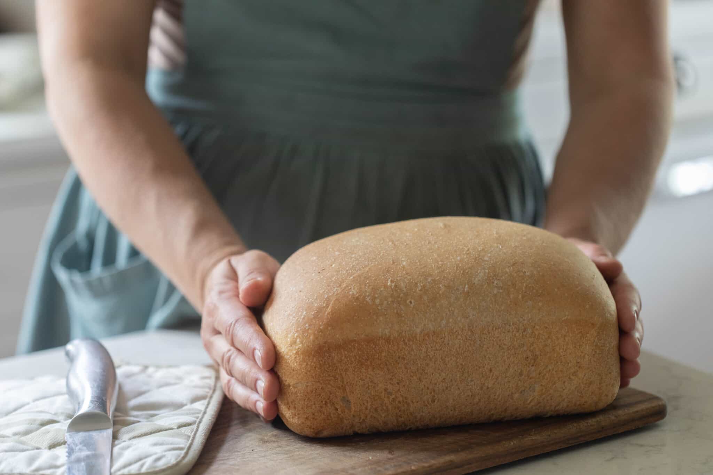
(1) Not the pixel distance, the real one: how far is the loaf of bread at (438, 328) from the knife handle at (91, 384) in millimeters? Reply in plain English.
Solution: In the real scene, the loaf of bread at (438, 328) and the knife handle at (91, 384) are separated by 218 millimetres, point to point.
(2) Is the knife handle less than 1100 millimetres out from the lens? Return a boolean.
Solution: true
(3) What distance separates the loaf of bread from the camera in millimeters? Reply in plain English.
Solution: In camera coordinates, the loaf of bread has a depth of 640 millimetres.
(4) Is it the case that pixel (649, 93) is closer to the camera than pixel (444, 299)? Return a boolean.
Solution: false
(5) So how far away from us is pixel (430, 14) in this picture in millimeters? Reply in plain English.
Solution: The distance between the lens and pixel (430, 14) is 901 millimetres.
(6) Find the distance between pixel (411, 144) and the camera. Give it in millimeters. Reply in plain English.
Solution: In this image, the depth of pixel (411, 144) is roughly 939 millimetres.
